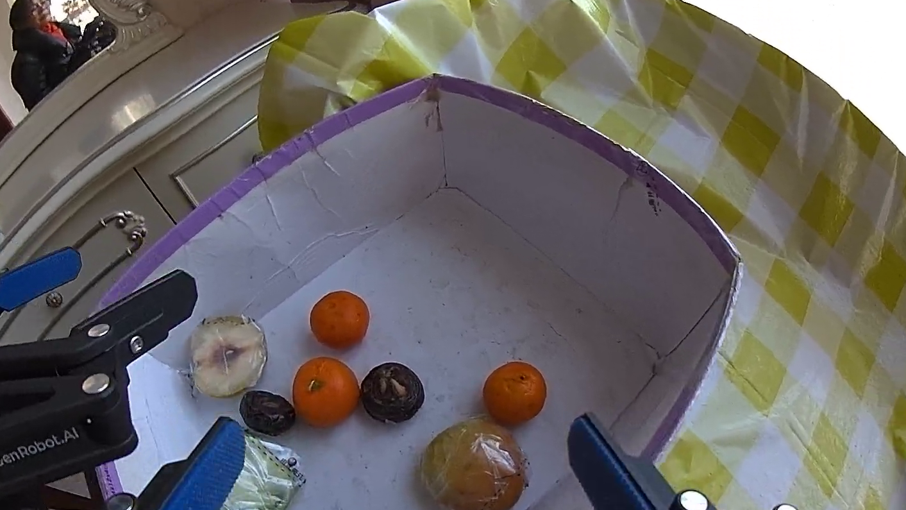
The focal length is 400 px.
Query: To shrink the gap between the orange fruit at <513, 390> and the larger orange-brown fruit at <325, 390>, which way in the picture should the orange fruit at <513, 390> be slid, right or left?
Options: left | right
Result: left
Query: If you extend the line from the orange fruit at <513, 390> through the larger orange-brown fruit at <325, 390> beyond the larger orange-brown fruit at <325, 390>, does it keep heading left or right horizontally?
Options: right | left
Result: left
